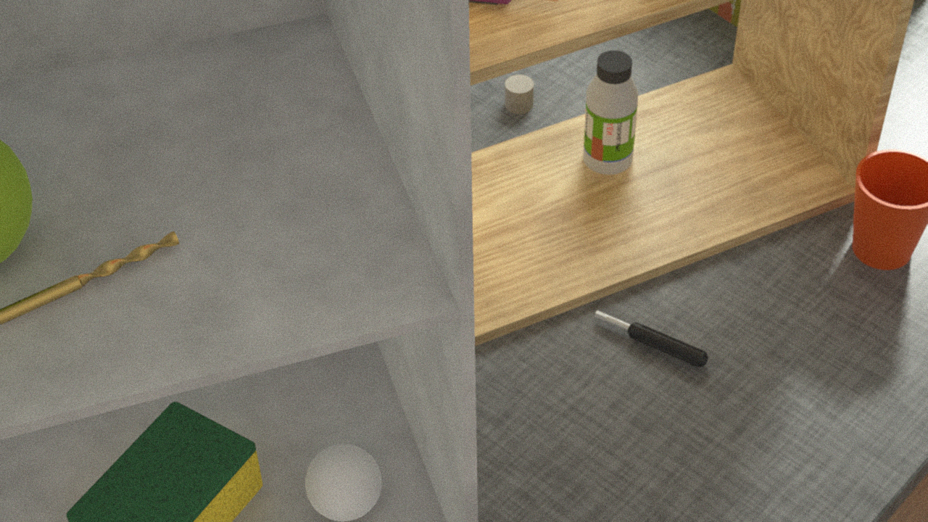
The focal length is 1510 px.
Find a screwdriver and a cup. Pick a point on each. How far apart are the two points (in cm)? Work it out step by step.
Screwdriver: pixel (658, 341), depth: about 121.6 cm
Cup: pixel (884, 222), depth: about 123.6 cm
Difference across the image: about 21.1 cm
Depth difference = 123.6 - 121.6 = 2.0 cm
Distance = sqrt(difference across the image^2 + depth difference^2) = sqrt(21.1^2 + 2.0^2) = 21.2 cm
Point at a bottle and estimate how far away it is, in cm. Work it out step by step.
Location: (610, 114)
Edges: (586, 110), (635, 114)
Apparent span = sqrt((635 - 586)^2 + (114 - 110)^2) = 49 px
Actual span: about 4.3 cm
Depth = focal length * actual span / apparent span = 1510 * 4.3 / 49 = 132.5 cm
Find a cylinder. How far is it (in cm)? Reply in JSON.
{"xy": [519, 94], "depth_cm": 141.3}
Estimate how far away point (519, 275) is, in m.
1.270
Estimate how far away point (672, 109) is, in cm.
141.3
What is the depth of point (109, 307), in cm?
67.3
